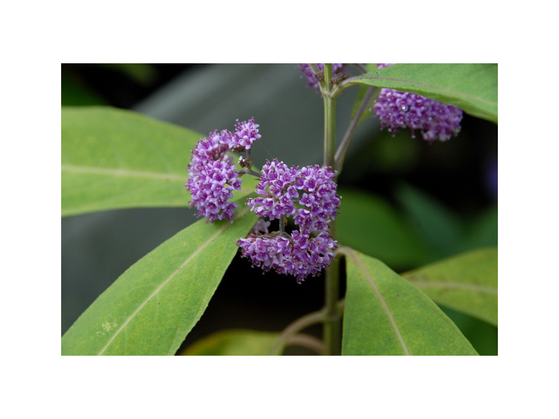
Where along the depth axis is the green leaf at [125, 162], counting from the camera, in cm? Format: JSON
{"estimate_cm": 28.4}
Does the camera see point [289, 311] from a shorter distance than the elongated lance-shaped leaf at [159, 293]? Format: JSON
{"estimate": false}
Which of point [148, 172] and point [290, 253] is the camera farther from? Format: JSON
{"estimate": "point [148, 172]"}
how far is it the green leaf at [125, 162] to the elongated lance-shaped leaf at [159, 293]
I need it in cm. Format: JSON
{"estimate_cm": 8.1}
